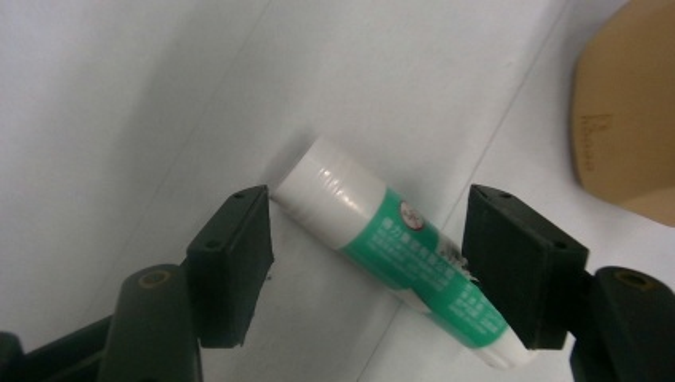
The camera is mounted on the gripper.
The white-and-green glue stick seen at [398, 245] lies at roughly 0.10 m from the camera.
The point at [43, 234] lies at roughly 0.11 m from the camera.
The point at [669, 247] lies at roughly 0.14 m from the camera.
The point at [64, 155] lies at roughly 0.11 m from the camera.
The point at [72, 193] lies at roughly 0.11 m from the camera.
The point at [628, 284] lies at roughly 0.06 m from the camera.
